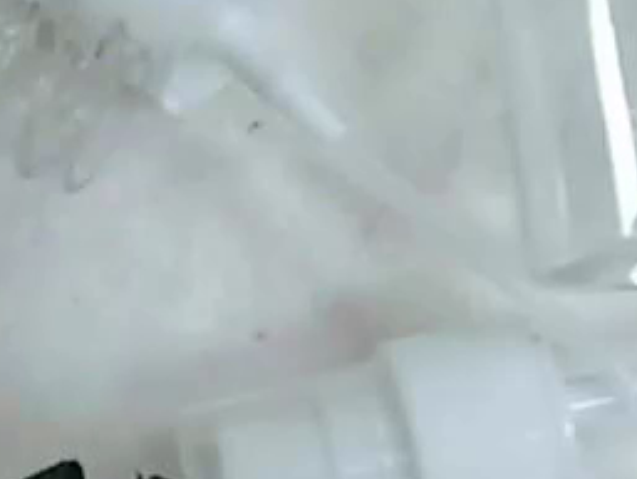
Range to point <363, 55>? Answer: 0.179 meters.
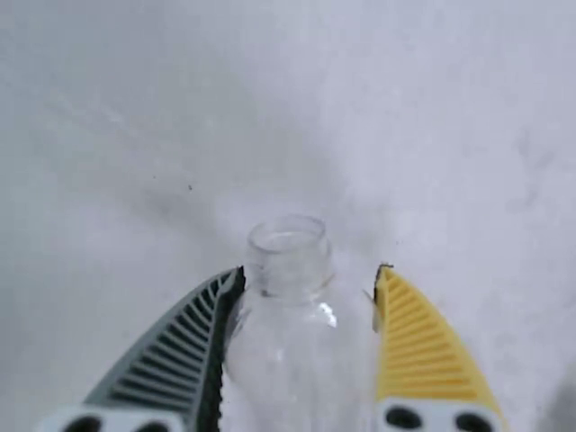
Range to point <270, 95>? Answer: 0.138 meters.
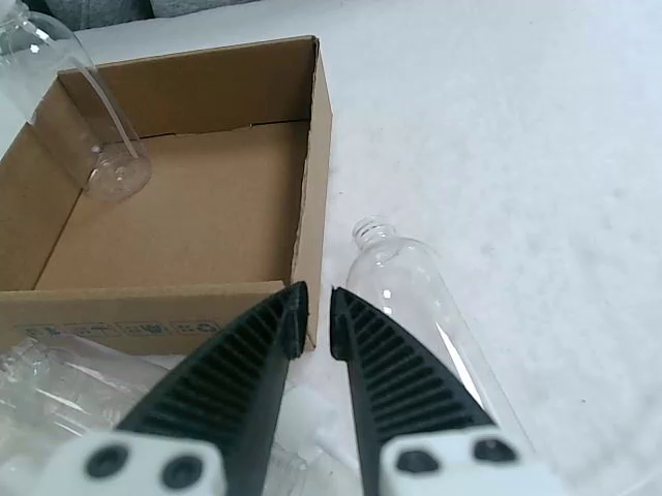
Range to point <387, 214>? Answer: 0.272 meters.
